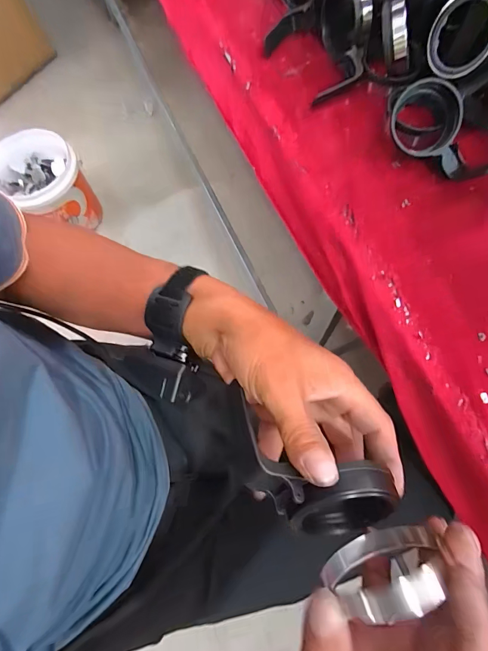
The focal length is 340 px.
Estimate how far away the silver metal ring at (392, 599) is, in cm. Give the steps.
Endpoints: (320, 576), (442, 576)
Real size ≈ 6.9 cm
Size in pixels = 442 - 320 = 122 px
Distance = focal length × real size / size in pixels = 340 × 6.9 / 122 = 19.2 cm
